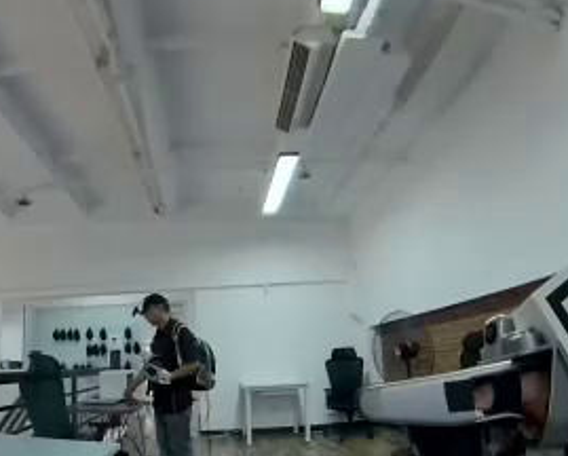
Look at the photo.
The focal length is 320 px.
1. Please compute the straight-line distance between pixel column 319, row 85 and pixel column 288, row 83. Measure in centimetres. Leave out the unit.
25.5
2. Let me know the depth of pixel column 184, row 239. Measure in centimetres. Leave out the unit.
506.5
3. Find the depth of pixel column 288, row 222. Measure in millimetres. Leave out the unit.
5595
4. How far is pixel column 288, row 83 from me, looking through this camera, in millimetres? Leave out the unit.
2700
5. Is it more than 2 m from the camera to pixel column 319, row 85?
yes
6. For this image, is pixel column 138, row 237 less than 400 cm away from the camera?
no
